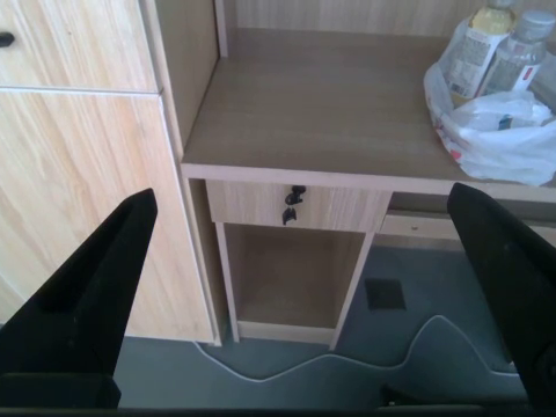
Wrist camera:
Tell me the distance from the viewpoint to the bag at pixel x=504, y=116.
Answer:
50.5 centimeters.
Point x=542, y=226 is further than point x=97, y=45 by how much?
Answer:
20.8 centimeters.
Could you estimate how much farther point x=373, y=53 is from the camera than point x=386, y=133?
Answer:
16.6 centimeters.
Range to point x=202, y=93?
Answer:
64.7 centimeters.
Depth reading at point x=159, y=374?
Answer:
99.3 centimeters.
